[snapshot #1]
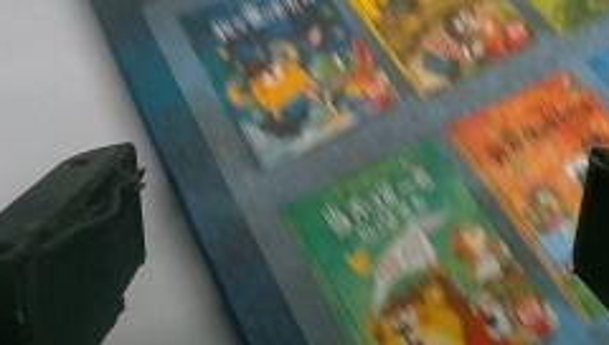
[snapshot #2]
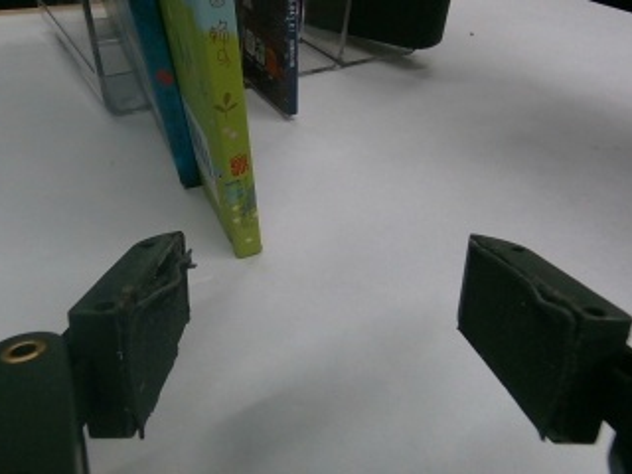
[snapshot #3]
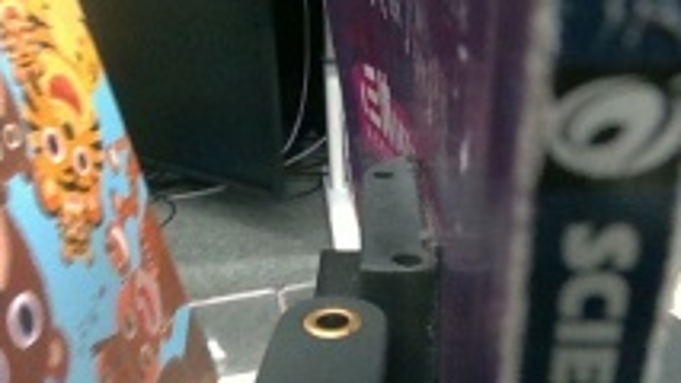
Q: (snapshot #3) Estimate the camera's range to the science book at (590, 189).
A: Its depth is about 3.9cm.
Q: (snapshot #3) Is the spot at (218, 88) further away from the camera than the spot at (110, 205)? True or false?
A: True.
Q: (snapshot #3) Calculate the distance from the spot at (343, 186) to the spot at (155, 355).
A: About 163.3cm apart.
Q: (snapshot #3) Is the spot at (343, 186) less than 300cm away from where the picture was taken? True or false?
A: True.
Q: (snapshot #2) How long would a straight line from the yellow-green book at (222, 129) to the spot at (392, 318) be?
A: Looks like 8.5cm.
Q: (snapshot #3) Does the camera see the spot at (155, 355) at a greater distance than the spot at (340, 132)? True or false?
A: False.
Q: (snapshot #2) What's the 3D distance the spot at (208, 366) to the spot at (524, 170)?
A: That's roughly 19.2cm.
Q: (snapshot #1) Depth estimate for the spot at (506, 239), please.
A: The depth is 12.6cm.
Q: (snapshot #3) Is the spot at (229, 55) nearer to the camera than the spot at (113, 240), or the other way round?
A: Should be the spot at (113, 240).
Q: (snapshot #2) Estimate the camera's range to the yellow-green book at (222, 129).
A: Roughly 12.0cm.
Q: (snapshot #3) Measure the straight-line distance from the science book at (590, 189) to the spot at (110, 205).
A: Roughly 18.4cm in a straight line.
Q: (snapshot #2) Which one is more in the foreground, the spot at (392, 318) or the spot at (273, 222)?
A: Going with the spot at (392, 318).
